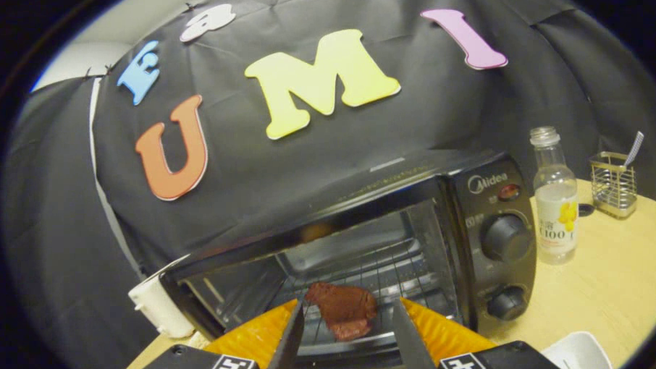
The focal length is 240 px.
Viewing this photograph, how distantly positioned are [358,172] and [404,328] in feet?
1.478

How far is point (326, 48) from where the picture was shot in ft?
1.721

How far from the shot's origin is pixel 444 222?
0.478ft

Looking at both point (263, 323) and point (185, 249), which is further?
point (185, 249)

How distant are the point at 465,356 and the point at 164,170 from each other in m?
0.766

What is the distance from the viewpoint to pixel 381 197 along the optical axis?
148 millimetres

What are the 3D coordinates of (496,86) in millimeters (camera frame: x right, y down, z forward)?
(438, -323, 450)

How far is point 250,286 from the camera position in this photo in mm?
300

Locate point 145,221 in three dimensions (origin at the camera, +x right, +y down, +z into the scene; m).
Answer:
(-0.597, 0.110, 0.571)

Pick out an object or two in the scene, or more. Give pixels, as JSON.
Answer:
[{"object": "electric oven", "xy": [385, 236]}, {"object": "food", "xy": [342, 307]}]

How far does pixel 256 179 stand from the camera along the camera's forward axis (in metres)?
0.564

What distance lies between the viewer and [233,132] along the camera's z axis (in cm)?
56.8

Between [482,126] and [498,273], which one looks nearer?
[498,273]

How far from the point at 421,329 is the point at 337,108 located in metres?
0.531

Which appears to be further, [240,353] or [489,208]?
[489,208]

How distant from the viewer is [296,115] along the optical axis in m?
0.548

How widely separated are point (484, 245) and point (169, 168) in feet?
2.427

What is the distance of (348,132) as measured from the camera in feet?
1.741
